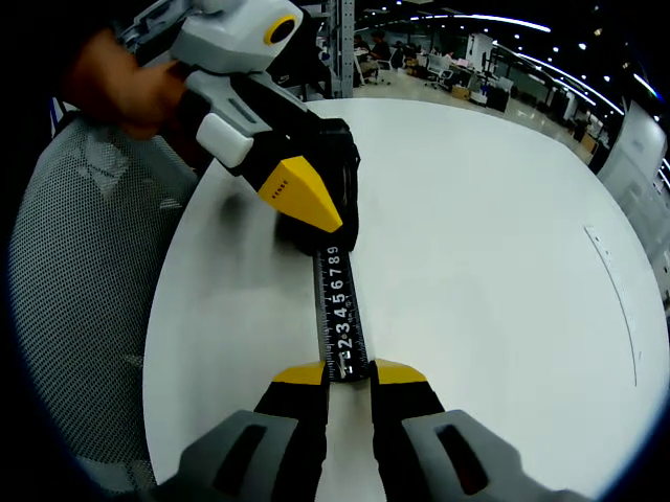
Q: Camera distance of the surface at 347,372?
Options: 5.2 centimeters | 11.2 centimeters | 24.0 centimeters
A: 11.2 centimeters
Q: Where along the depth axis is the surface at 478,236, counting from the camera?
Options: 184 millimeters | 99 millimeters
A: 184 millimeters
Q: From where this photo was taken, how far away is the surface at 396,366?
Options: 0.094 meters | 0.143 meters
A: 0.094 meters
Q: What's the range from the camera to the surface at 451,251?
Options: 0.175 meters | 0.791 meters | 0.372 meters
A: 0.175 meters
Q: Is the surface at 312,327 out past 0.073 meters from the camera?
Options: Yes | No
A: Yes
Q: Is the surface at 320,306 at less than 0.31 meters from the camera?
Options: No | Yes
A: Yes
